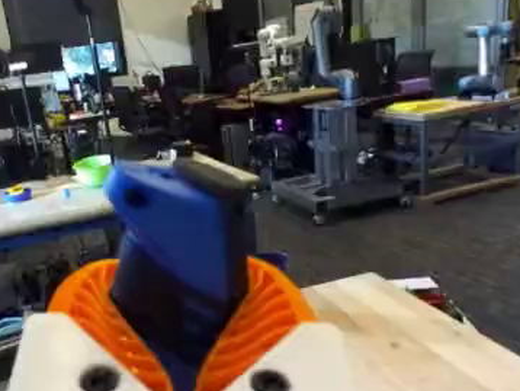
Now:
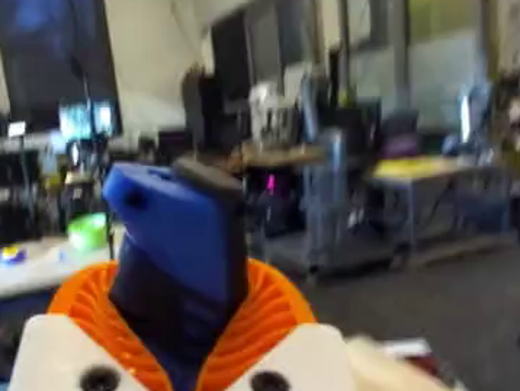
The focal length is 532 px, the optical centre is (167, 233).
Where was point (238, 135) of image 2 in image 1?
[246, 73]
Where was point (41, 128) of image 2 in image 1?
[43, 66]
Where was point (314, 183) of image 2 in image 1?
[323, 123]
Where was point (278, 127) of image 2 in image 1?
[287, 65]
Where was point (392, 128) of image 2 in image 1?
[407, 64]
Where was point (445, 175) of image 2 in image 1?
[458, 113]
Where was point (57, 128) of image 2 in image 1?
[60, 66]
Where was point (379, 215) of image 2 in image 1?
[390, 152]
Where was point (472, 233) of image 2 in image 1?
[484, 171]
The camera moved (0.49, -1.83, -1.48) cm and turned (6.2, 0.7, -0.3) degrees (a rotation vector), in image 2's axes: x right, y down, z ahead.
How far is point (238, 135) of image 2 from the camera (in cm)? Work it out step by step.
Same point in image 1: (246, 73)
Lens distortion: small
Corrected for the turn = (246, 73) rotated by (-6.2, -0.7, 0.3) degrees = (238, 135)
Shift in x = 238 − 238 = 0 px, too small to triangulate
Estimated depth ≈ 539.7 cm
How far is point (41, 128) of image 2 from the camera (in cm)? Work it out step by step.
Same point in image 1: (43, 66)
Lens distortion: small
Corrected for the turn = (43, 66) rotated by (-6.2, -0.7, 0.3) degrees = (40, 126)
Shift in y = 126 − 128 = -2 px, too small to triangulate
Estimated depth ≈ 510.1 cm
